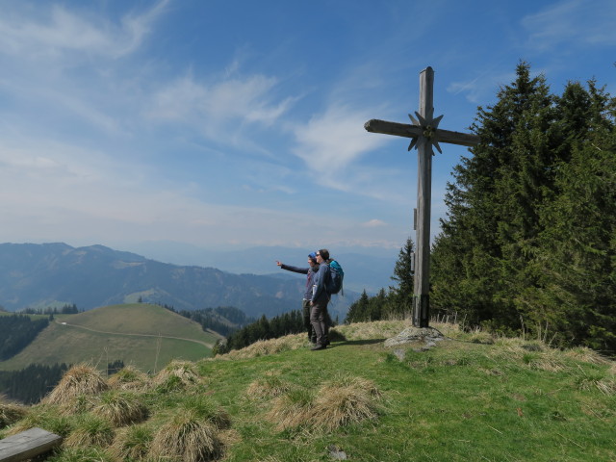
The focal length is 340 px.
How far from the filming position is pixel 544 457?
12.7 feet

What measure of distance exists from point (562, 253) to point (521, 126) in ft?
26.6

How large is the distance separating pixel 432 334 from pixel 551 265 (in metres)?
6.68

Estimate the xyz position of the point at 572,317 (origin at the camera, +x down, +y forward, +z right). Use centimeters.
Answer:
(284, 1137, 872)

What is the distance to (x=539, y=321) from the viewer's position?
1231cm

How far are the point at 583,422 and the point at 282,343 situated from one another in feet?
29.5

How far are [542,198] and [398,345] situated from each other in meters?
12.6

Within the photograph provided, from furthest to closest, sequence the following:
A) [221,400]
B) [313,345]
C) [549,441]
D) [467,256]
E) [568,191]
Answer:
[467,256] > [568,191] > [313,345] > [221,400] > [549,441]

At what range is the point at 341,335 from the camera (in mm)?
11289

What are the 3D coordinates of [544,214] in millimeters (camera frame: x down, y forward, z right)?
(-711, 14539, 9979)

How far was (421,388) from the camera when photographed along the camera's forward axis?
607cm

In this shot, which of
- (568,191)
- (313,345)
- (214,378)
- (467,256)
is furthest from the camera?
(467,256)

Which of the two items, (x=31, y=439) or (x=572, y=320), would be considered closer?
(x=31, y=439)

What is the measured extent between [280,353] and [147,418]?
187 inches

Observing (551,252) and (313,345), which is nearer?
(313,345)

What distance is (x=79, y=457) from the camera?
4438 millimetres

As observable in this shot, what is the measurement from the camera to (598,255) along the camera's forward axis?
1065 centimetres

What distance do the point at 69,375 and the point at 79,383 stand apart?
310 millimetres

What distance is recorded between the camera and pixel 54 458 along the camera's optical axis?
4.57 m

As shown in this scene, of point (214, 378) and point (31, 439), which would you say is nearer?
point (31, 439)

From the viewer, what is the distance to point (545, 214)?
14.5 meters

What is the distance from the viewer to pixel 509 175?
17562mm

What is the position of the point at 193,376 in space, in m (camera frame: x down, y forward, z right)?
(3.29, 7.77, -2.58)
